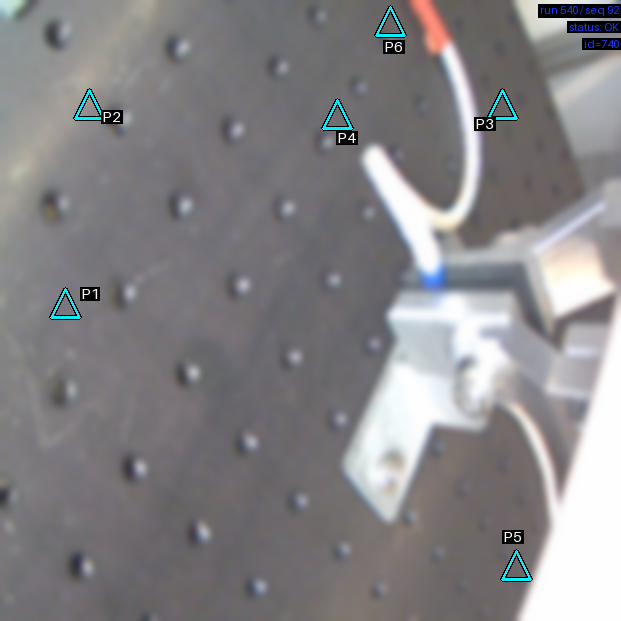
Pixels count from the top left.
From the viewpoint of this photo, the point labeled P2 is 12 centimetres away.
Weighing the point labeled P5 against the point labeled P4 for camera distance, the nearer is the point labeled P4.
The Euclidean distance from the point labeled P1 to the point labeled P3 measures 21 centimetres.
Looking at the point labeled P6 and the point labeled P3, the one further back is the point labeled P3.
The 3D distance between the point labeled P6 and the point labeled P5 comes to 21 centimetres.
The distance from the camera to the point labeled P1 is 12 centimetres.
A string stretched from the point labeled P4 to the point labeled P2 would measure 8 centimetres.
